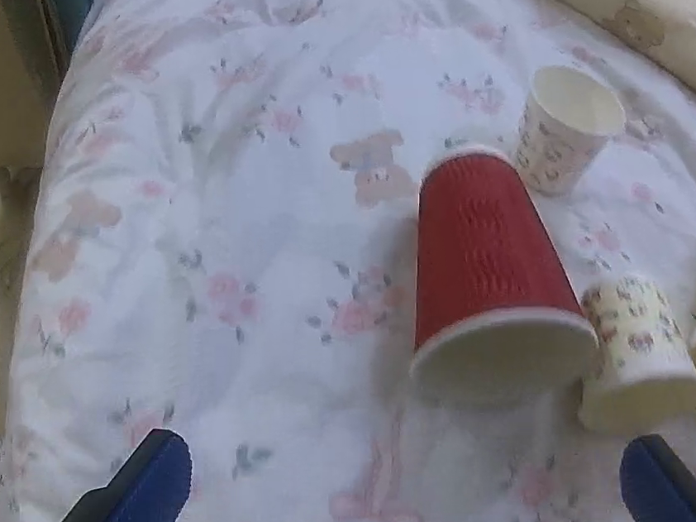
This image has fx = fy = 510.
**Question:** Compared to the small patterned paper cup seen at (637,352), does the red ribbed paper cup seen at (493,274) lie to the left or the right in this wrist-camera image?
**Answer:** Left.

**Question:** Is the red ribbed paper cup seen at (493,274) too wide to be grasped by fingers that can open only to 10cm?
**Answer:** Nope.

